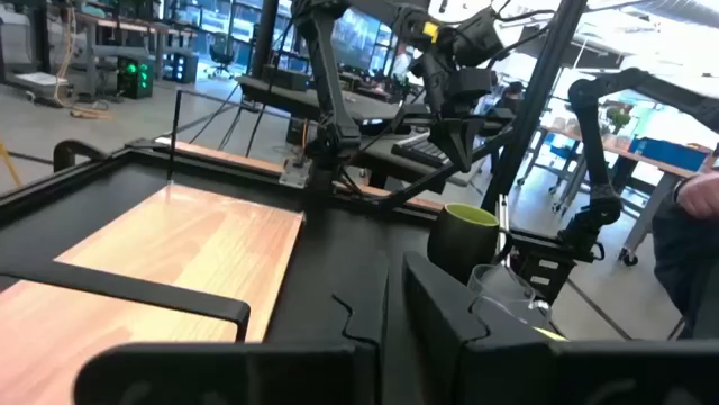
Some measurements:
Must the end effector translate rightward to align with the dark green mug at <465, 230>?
yes

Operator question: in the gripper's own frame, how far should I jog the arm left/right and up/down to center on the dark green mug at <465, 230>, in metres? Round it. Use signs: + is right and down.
[0.14, 0.16]

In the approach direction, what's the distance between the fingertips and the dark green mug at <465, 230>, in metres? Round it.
0.39

